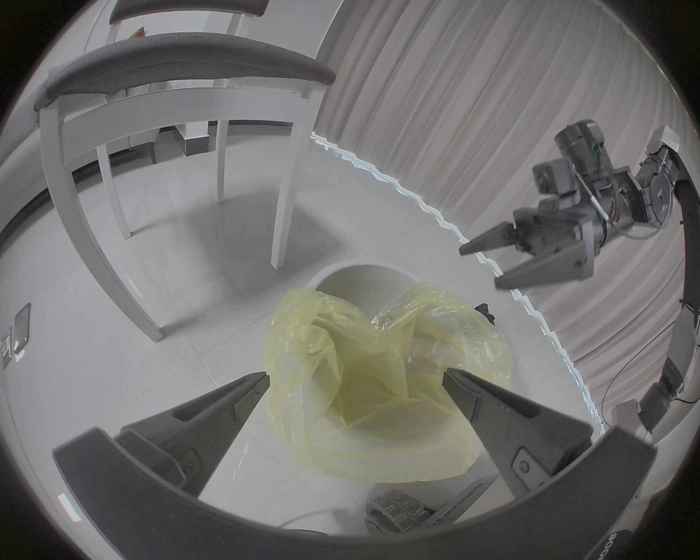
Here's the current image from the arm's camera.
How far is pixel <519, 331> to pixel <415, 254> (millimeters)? roughly 772 millimeters
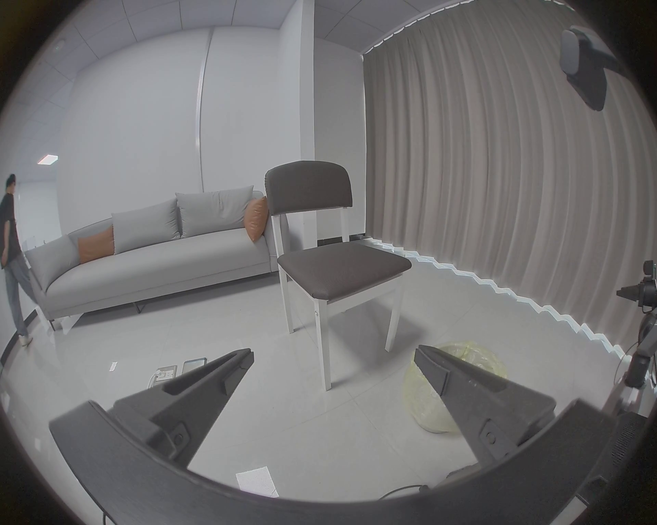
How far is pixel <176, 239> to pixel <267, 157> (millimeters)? roughly 1187 millimeters
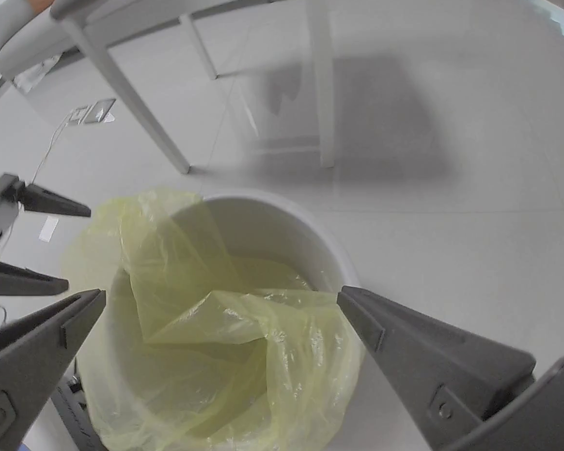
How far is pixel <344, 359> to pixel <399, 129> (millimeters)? roughly 495 millimeters
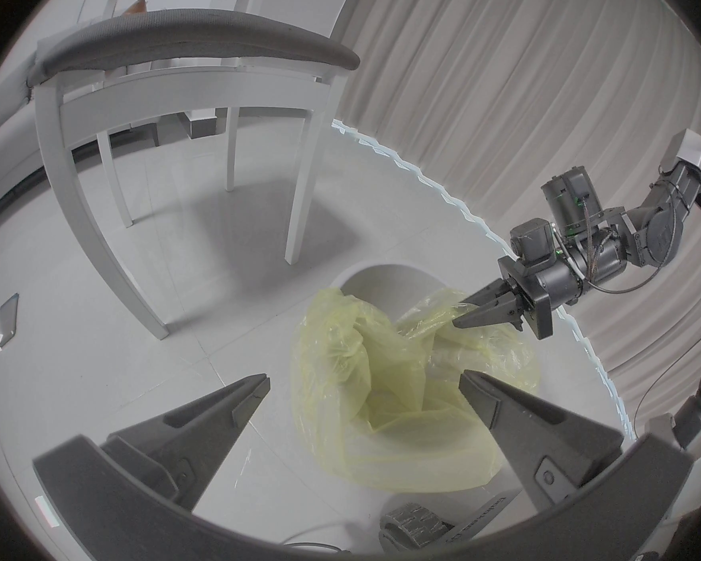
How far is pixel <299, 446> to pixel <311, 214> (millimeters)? roughly 624 millimeters
